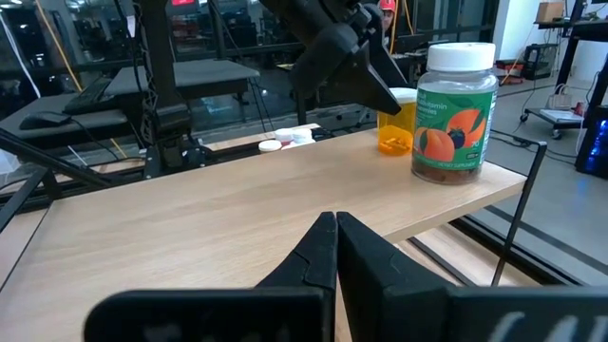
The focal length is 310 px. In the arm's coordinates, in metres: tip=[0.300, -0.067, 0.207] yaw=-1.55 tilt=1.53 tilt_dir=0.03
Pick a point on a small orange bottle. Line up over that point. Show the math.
Small orange bottle: pixel (395, 132)
Going straight down, the gripper lands: below the image
Gap right in the image ≈ 0.077 m
Gap up in the image ≈ 0.228 m
Image right, in the arm's axes = (cos(yaw), sin(yaw)) = (cos(-1.55), sin(-1.55)) = (0.021, -1.000)
Image up, in the arm's axes = (-sin(yaw), cos(yaw)) = (1.000, 0.021)
Move = gap right · image right + gap up · image up = 0.077 · (0.021, -1.000) + 0.228 · (1.000, 0.021) = (0.230, -0.072) m
Target = tip + move = (0.300, -0.067) + (0.230, -0.072) = (0.530, -0.139) m
Length of the move = √(0.230² + (-0.072)²) = 0.241 m
Already lined up (within 0.02 m)? 0.241 ≥ 0.02, so no
